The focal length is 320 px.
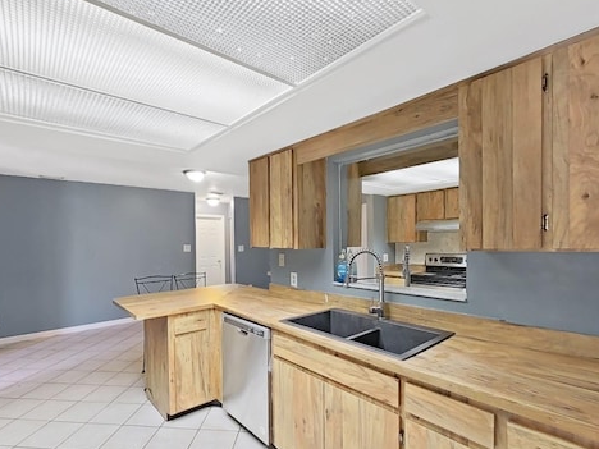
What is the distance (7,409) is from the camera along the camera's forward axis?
239 centimetres

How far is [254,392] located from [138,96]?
6.61ft

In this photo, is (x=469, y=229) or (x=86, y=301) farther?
(x=86, y=301)

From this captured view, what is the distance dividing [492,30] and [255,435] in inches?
99.6

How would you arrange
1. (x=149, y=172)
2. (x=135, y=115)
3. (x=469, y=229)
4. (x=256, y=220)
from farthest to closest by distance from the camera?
(x=149, y=172) → (x=256, y=220) → (x=135, y=115) → (x=469, y=229)

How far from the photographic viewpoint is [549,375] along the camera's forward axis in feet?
4.06

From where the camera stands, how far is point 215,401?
260 cm

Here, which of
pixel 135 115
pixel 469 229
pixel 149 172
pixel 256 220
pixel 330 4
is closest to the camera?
pixel 330 4

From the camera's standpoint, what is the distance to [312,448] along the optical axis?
1733mm

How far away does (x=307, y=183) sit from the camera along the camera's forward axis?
2585 millimetres

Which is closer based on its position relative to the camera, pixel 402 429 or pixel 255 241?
pixel 402 429

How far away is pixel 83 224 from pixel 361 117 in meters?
4.68

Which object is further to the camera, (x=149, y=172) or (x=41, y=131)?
(x=149, y=172)

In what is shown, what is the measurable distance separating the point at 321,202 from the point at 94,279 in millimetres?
4237

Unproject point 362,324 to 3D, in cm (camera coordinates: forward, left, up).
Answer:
(214, -41, -67)

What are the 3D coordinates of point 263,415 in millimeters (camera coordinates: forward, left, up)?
(2060, 253, -1285)

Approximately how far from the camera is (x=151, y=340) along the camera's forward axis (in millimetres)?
2603

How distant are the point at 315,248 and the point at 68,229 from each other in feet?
13.7

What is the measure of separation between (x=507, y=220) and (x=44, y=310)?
5.59 m

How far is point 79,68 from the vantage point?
1.54 metres

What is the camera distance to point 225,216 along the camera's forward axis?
7.34 m

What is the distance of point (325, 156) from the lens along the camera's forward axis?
8.14 feet

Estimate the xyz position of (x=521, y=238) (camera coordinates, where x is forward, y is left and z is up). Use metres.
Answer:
(1.39, -0.89, -0.07)
